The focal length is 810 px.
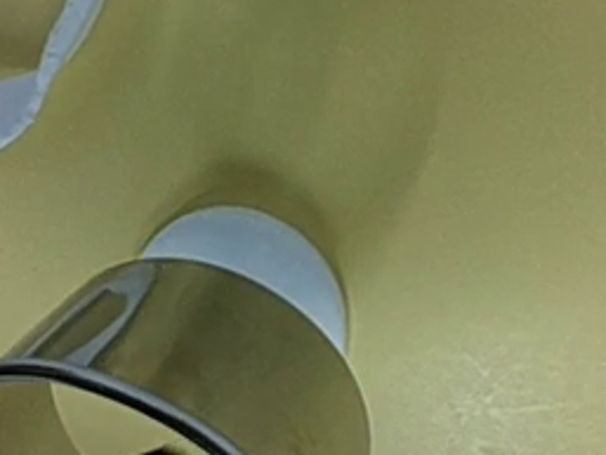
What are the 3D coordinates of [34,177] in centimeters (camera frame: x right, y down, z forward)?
(-6.8, -1.1, 19.9)

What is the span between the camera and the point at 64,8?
18.6cm

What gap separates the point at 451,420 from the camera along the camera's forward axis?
0.605ft

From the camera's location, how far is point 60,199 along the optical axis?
198 millimetres

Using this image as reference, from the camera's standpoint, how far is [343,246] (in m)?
0.182

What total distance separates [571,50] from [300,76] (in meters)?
0.059

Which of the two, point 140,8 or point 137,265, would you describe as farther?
point 140,8

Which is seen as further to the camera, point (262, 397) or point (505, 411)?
point (505, 411)

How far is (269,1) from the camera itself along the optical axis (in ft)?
0.570

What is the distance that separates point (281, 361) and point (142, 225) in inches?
3.77

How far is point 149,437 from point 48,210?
0.093 metres

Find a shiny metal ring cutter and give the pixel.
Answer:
(213,366)

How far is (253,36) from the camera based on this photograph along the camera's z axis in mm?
176

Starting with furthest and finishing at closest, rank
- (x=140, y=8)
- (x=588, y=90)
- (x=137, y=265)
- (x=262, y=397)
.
(x=140, y=8), (x=588, y=90), (x=137, y=265), (x=262, y=397)

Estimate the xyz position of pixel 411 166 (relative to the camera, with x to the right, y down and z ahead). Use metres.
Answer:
(0.023, -0.013, 0.174)

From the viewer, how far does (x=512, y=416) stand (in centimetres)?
18.1

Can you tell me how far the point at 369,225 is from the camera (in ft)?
0.588
